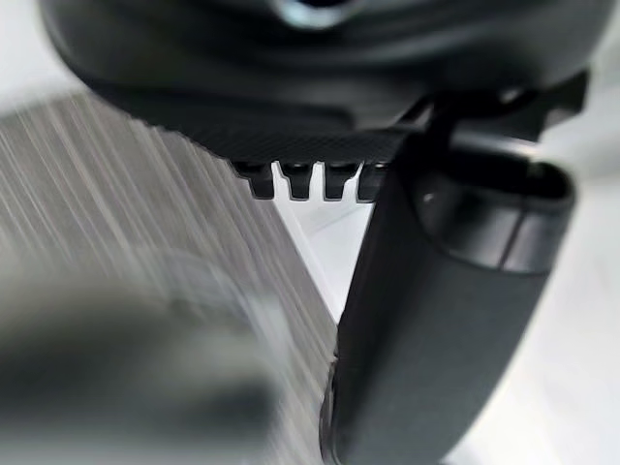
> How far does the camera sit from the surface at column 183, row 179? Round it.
The range from the camera to the surface at column 183, row 179 is 53 cm.
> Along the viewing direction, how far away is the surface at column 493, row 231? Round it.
The estimated depth of the surface at column 493, row 231 from the camera is 4 cm.
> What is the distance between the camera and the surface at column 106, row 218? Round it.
Relative to the camera, the surface at column 106, row 218 sits at a depth of 49 cm.
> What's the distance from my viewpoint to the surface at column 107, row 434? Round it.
The depth of the surface at column 107, row 434 is 9 cm.
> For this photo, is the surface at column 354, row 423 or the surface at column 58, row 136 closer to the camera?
Comparing the surface at column 354, row 423 with the surface at column 58, row 136, the nearer to the camera is the surface at column 354, row 423.
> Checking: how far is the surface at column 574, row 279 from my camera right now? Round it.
The range from the camera to the surface at column 574, row 279 is 13 cm.
